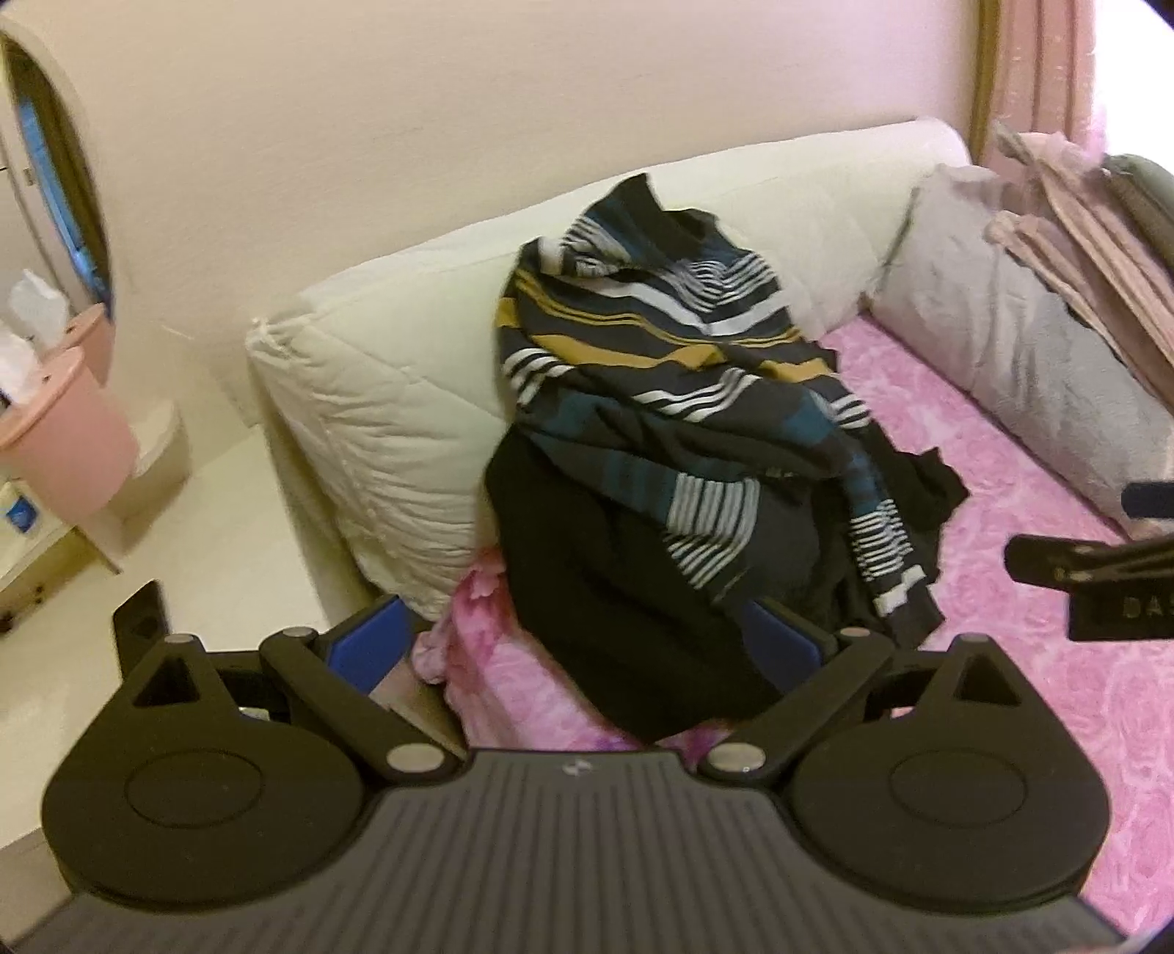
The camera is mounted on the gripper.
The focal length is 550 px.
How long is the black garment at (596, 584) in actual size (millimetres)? 292 mm.
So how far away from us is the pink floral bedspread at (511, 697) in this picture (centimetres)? 47.1 cm.
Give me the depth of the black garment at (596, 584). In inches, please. 17.0 in.
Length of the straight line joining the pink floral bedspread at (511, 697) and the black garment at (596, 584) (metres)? 0.144 m.
